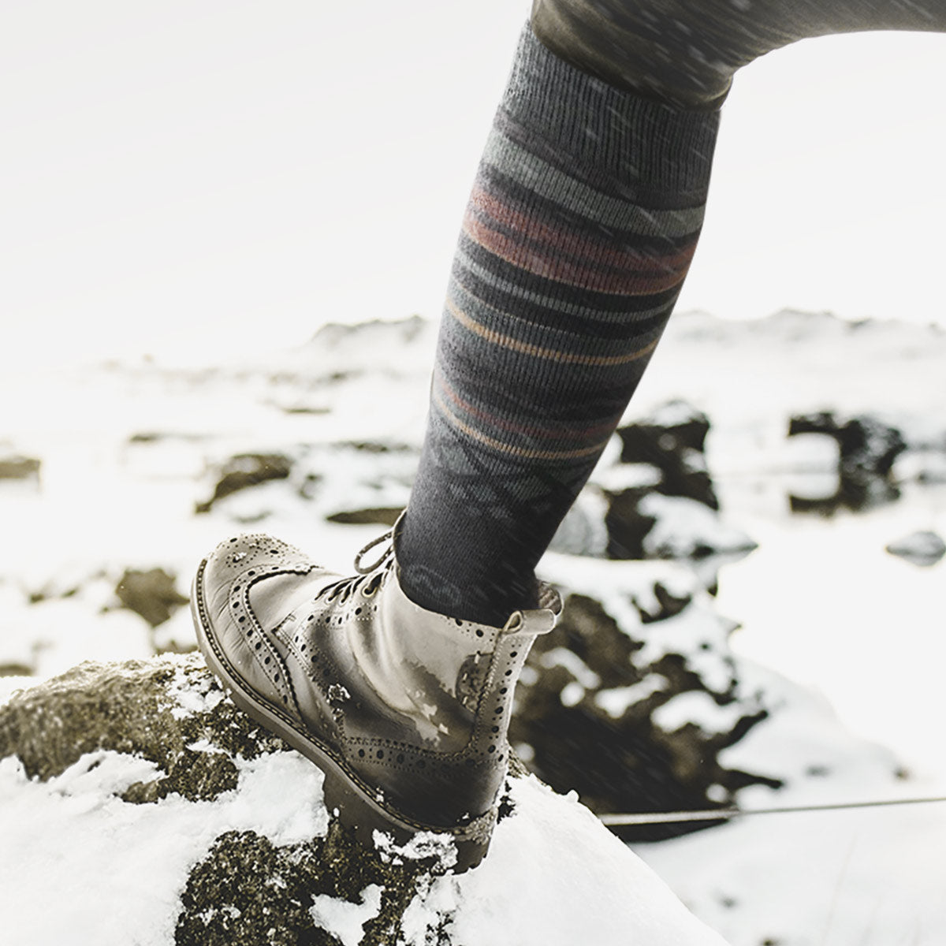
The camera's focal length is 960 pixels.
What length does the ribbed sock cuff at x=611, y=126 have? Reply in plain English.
Somewhere around 4.3 in.
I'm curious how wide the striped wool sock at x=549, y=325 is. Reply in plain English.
4.4 in
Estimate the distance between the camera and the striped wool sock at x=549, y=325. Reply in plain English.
Somewhere near 19.9 in.
